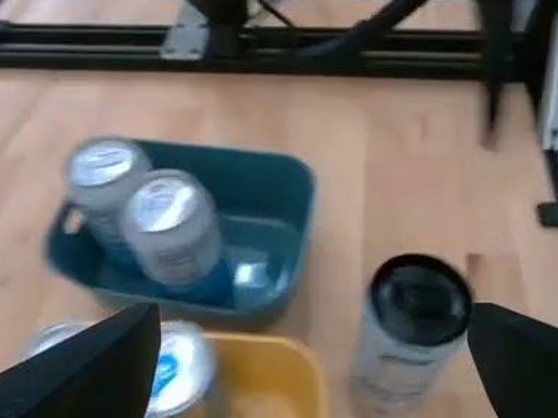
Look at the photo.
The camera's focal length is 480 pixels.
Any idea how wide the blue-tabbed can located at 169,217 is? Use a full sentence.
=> Measured across, the blue-tabbed can located at 169,217 comes to 0.064 metres.
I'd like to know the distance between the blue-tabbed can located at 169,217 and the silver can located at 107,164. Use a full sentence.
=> Measured point to point, the blue-tabbed can located at 169,217 and the silver can located at 107,164 are 0.076 metres apart.
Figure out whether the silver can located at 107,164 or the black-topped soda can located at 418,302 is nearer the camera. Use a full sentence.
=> For the black-topped soda can located at 418,302 versus the silver can located at 107,164, closer to the camera is the black-topped soda can.
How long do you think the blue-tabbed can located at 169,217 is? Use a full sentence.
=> The longest visible dimension of the blue-tabbed can located at 169,217 is 0.105 metres.
